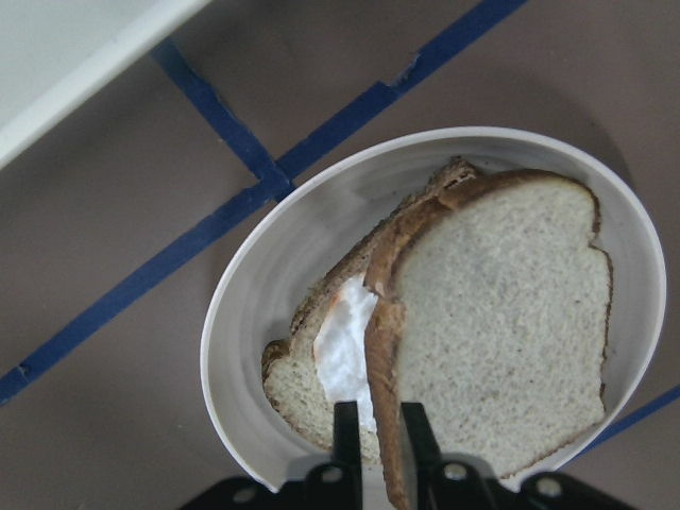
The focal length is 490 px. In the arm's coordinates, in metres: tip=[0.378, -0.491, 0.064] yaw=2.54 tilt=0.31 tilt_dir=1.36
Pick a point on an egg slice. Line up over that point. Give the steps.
Egg slice: at (329, 356)
Where the gripper would land: (365, 385)
Offset right in the picture ≈ -0.012 m
Offset up in the picture ≈ -0.001 m
Picture right, in the arm's axes = (cos(yaw), sin(yaw)) = (cos(2.54), sin(2.54)) = (-0.824, 0.566)
Picture up, in the arm's axes = (-sin(yaw), cos(yaw)) = (-0.566, -0.824)
Move = offset right × picture right + offset up × picture up = -0.012 × (-0.824, 0.566) + (-0.001) × (-0.566, -0.824) = (0.010, -0.006) m
New position = tip + move = (0.378, -0.491) + (0.010, -0.006) = (0.388, -0.497) m
Length of the move = √(0.010² + (-0.006)²) = 0.012 m
Lined up already (within 0.02 m)? 0.012 < 0.02, so yes
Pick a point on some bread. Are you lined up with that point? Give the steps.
Bread: at (499, 319)
Where the gripper would land: (365, 385)
Offset right in the picture ≈ 0.051 m
Offset up in the picture ≈ 0.021 m
Picture right, in the arm's axes = (cos(yaw), sin(yaw)) = (cos(2.54), sin(2.54)) = (-0.824, 0.566)
Picture up, in the arm's axes = (-sin(yaw), cos(yaw)) = (-0.566, -0.824)
Move = offset right × picture right + offset up × picture up = 0.051 × (-0.824, 0.566) + 0.021 × (-0.566, -0.824) = (-0.054, 0.012) m
New position = tip + move = (0.378, -0.491) + (-0.054, 0.012) = (0.324, -0.479) m
Length of the move = √((-0.054)² + 0.012²) = 0.055 m
Lined up (within 0.02 m)? 0.055 ≥ 0.02, so no
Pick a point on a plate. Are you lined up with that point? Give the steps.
Plate: at (250, 278)
Where the gripper would land: (365, 385)
Offset right in the picture ≈ -0.040 m
Offset up in the picture ≈ 0.036 m
Picture right, in the arm's axes = (cos(yaw), sin(yaw)) = (cos(2.54), sin(2.54)) = (-0.824, 0.566)
Picture up, in the arm's axes = (-sin(yaw), cos(yaw)) = (-0.566, -0.824)
Move = offset right × picture right + offset up × picture up = -0.040 × (-0.824, 0.566) + 0.036 × (-0.566, -0.824) = (0.013, -0.052) m
New position = tip + move = (0.378, -0.491) + (0.013, -0.052) = (0.391, -0.543) m
Length of the move = √(0.013² + (-0.052)²) = 0.054 m
Lined up (within 0.02 m)? 0.054 ≥ 0.02, so no
